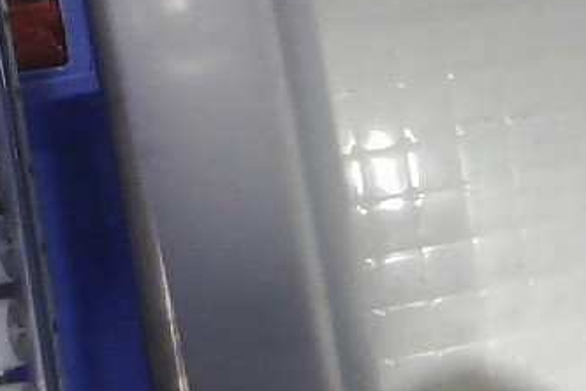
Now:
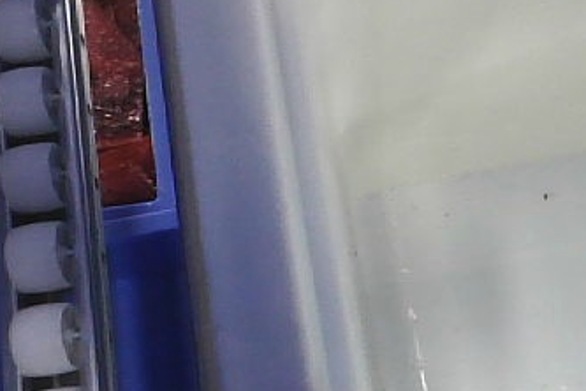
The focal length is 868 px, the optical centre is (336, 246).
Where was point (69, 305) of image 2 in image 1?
[0, 218]
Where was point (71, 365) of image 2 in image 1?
[6, 277]
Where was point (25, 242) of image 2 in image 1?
out of view
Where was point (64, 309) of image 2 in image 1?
out of view
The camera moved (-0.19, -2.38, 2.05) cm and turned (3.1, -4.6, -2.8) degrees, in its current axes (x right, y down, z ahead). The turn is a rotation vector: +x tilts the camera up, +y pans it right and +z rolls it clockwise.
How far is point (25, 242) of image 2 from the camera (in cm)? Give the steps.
In image 1: out of view, so can't triangulate
Depth: about 37.6 cm
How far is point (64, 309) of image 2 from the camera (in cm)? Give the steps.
In image 1: out of view, so can't triangulate
Depth: about 37.0 cm
